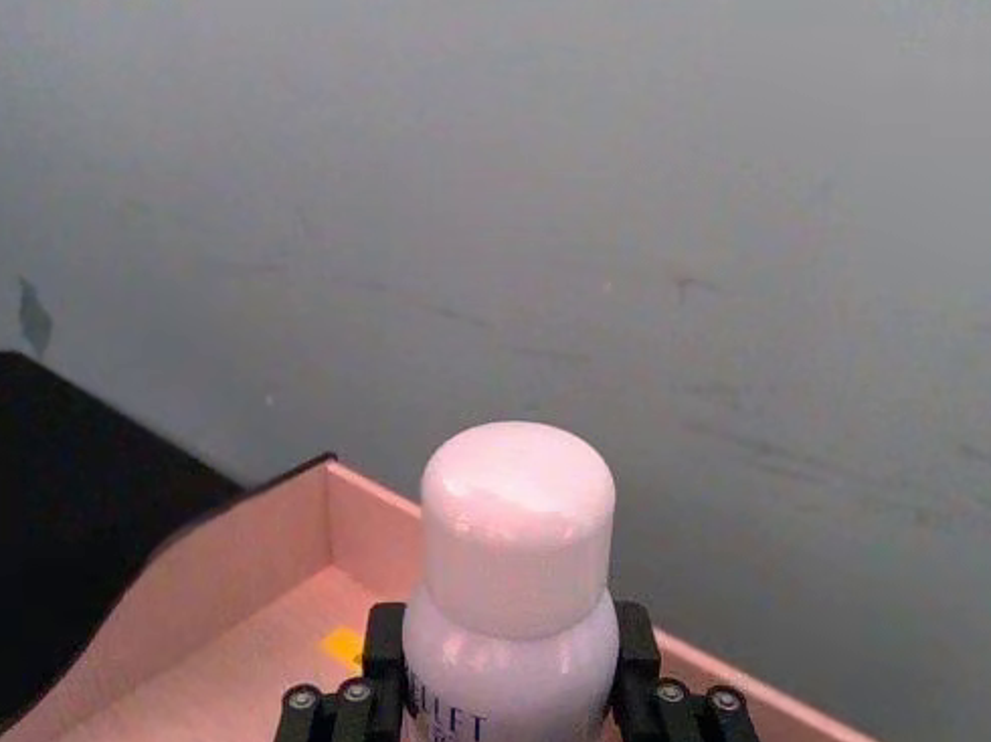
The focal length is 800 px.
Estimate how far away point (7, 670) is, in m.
0.412
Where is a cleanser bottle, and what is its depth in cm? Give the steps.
Pixel: (508, 623)
Edges: (404, 615), (613, 609)
Span in pixels = sqrt((613 - 404)^2 + (615 - 609)^2) = 209 px
True span: about 3.8 cm
Distance from the camera = focal length * true span / span in pixels = 800 * 3.8 / 209 = 14.5 cm
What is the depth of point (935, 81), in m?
0.233
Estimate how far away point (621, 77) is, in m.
0.293
